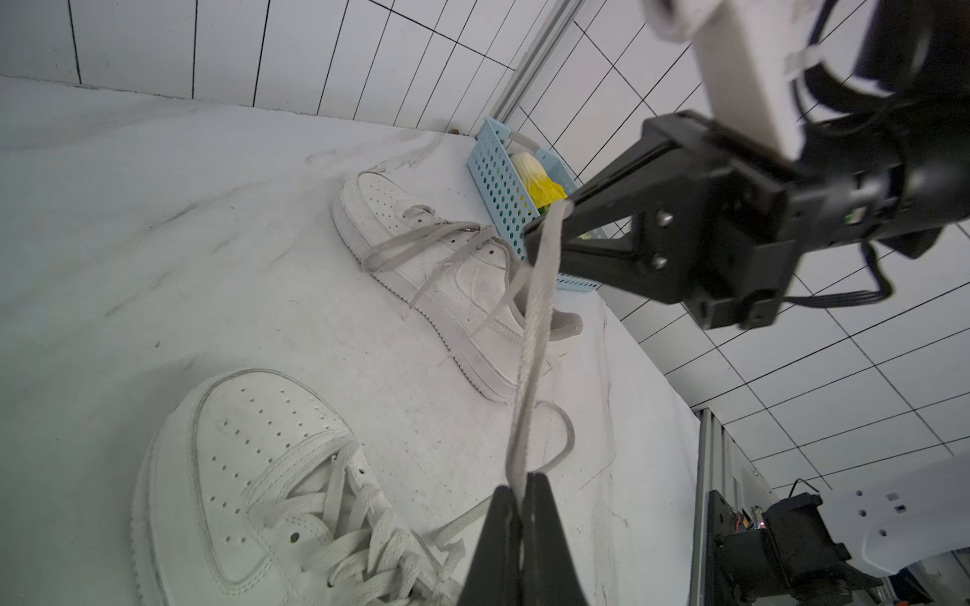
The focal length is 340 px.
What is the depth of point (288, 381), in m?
0.204
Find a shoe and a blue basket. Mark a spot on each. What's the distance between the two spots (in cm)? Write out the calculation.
Shoe: pixel (442, 263), depth: about 30.4 cm
Blue basket: pixel (503, 192), depth: about 51.5 cm
Difference across the image: about 13.6 cm
Depth difference = 51.5 - 30.4 = 21.1 cm
Distance = sqrt(difference across the image^2 + depth difference^2) = sqrt(13.6^2 + 21.1^2) = 25.1 cm
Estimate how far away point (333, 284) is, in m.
0.310
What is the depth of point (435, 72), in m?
0.522
